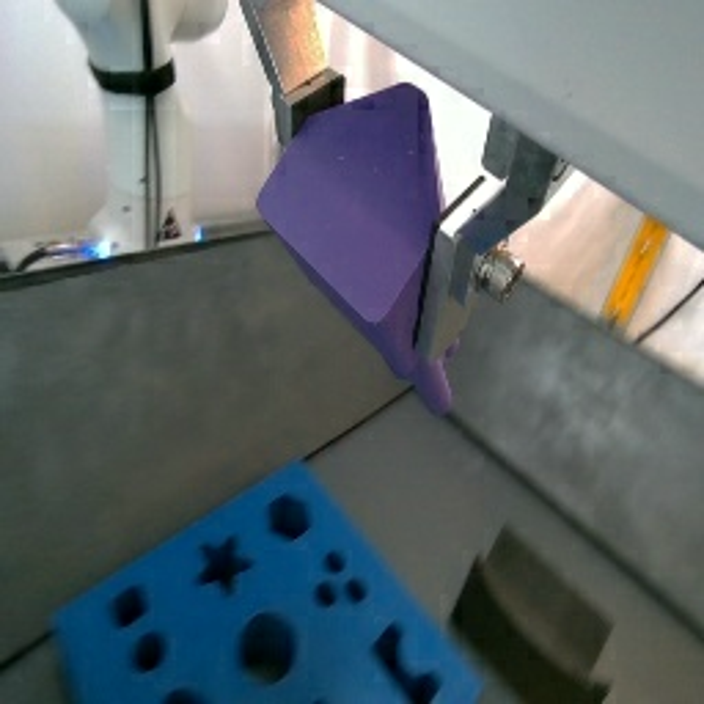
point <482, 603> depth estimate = 390 mm
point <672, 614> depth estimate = 487 mm
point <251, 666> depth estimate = 349 mm
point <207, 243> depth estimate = 476 mm
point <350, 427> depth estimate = 575 mm
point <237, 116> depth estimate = 1001 mm
